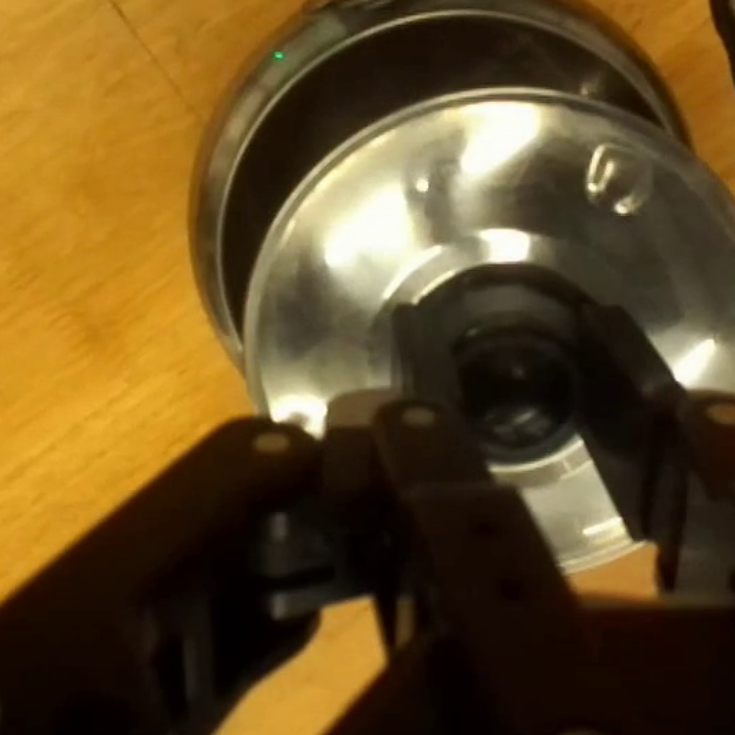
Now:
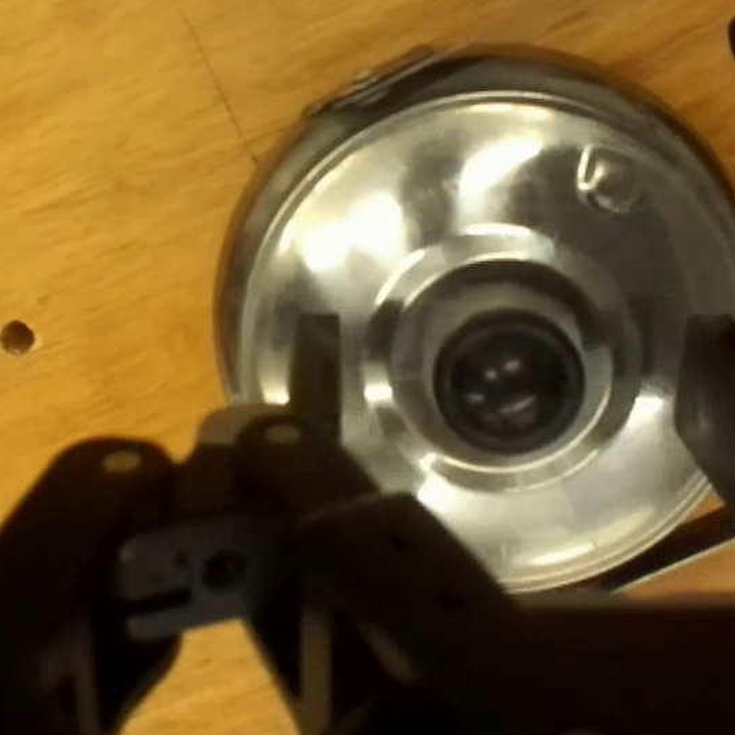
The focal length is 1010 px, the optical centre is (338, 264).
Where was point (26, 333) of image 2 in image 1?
out of view
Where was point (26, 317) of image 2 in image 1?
out of view
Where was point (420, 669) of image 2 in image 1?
on the gripper
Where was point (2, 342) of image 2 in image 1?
out of view
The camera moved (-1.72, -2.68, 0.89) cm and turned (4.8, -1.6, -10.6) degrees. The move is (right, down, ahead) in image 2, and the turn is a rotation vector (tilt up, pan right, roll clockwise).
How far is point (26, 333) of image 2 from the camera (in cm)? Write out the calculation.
Match in image 1: out of view, so can't triangulate
Depth by eye ≈ 27.2 cm
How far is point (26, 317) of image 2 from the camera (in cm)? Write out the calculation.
Match in image 1: out of view, so can't triangulate
Depth by eye ≈ 27.0 cm
